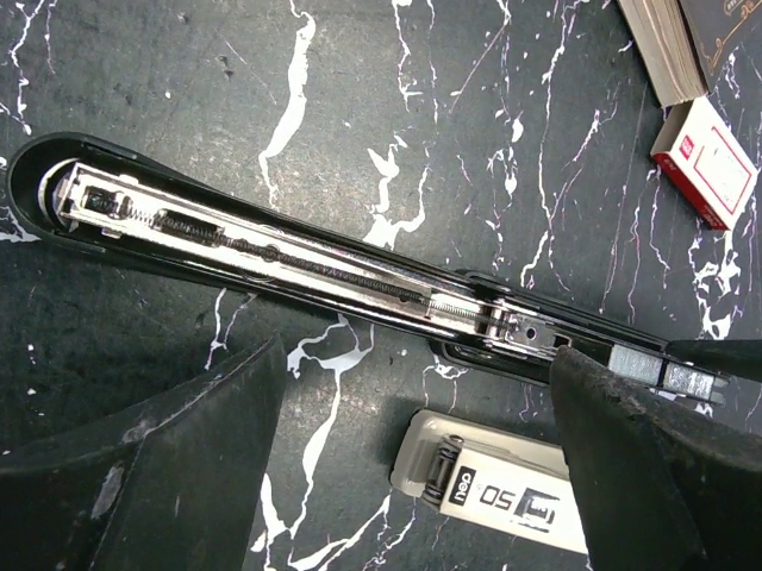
the box seen at (703, 159) sideways correction	right 143 mm
TCP advance needed to reach the box seen at (703, 159)	131 mm
